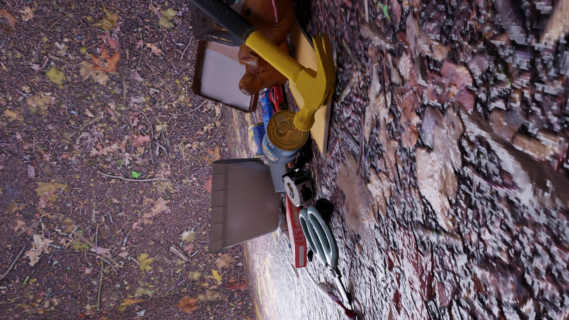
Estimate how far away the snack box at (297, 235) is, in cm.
86.5
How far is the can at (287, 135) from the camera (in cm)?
76.6
